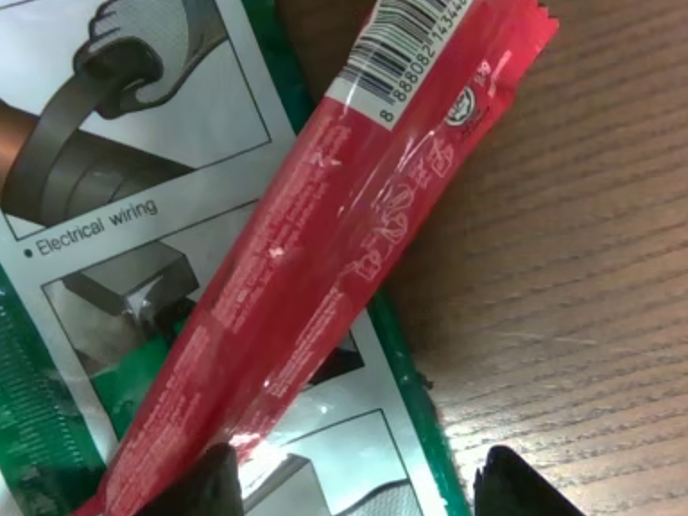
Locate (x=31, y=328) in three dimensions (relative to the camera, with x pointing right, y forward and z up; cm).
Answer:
(-5.9, 10.9, -1.3)

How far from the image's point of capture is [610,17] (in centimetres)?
11.1

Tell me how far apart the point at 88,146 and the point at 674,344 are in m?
0.12

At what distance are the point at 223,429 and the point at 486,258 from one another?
60 mm

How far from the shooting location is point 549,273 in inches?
4.60

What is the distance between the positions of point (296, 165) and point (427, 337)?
1.81 inches

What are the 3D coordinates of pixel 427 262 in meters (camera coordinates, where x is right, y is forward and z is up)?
(0.017, 0.118, -0.001)

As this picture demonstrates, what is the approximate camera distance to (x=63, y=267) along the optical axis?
0.11 metres

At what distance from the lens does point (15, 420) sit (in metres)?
0.11

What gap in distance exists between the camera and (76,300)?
10.8 centimetres

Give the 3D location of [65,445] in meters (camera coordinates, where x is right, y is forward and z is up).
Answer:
(-0.054, 0.112, -0.036)

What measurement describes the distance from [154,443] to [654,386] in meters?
0.10

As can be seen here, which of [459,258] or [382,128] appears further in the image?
[459,258]

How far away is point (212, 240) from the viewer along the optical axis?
0.354 ft

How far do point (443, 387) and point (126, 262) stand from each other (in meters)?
0.07

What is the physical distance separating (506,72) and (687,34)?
38 millimetres

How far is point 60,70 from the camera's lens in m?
0.10

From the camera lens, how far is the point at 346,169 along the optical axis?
0.10 m

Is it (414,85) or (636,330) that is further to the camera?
(636,330)

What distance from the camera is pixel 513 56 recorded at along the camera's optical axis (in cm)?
10.4
